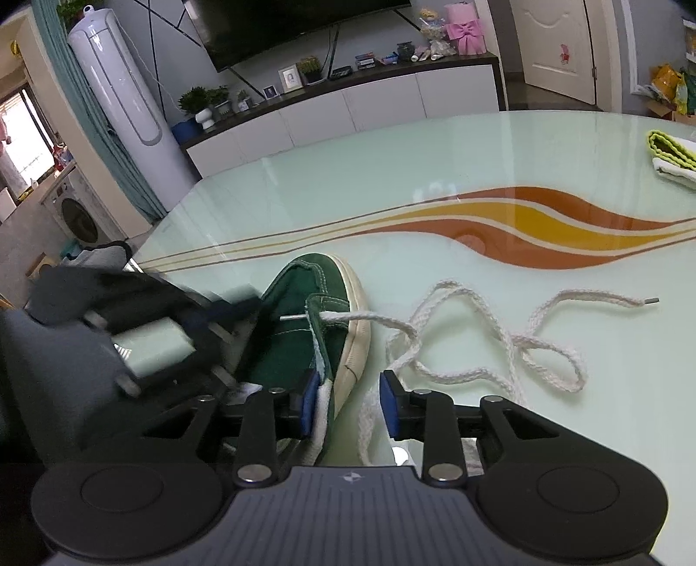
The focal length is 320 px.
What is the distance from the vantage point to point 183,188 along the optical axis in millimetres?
2143

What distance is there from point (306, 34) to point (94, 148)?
5.643 ft

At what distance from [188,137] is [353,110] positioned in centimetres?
127.4

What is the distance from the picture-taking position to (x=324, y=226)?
50.1 centimetres

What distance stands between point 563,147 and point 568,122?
162 mm

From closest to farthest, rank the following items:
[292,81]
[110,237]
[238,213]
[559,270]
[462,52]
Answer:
[559,270]
[238,213]
[462,52]
[292,81]
[110,237]

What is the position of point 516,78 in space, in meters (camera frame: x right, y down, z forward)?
(1.479, -1.980, 2.136)

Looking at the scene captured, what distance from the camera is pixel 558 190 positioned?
39.2 cm

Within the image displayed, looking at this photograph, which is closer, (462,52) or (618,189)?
(618,189)

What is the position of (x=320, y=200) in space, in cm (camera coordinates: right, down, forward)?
(-5.2, -18.0, 56.4)

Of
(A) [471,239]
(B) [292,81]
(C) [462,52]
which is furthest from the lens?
(B) [292,81]

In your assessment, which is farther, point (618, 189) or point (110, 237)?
point (110, 237)

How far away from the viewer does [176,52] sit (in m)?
1.61

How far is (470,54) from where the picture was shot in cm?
141.9

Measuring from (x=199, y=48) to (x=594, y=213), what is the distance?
2509 millimetres

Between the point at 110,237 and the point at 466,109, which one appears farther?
the point at 110,237

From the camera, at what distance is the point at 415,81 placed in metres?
1.50

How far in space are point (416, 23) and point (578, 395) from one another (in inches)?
85.11

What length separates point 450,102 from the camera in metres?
1.56

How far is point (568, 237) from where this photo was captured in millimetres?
329

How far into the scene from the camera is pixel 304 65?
5.601 ft

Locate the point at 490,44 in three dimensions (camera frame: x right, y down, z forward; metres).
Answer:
(0.813, -1.497, 1.340)

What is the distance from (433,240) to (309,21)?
6.355 ft
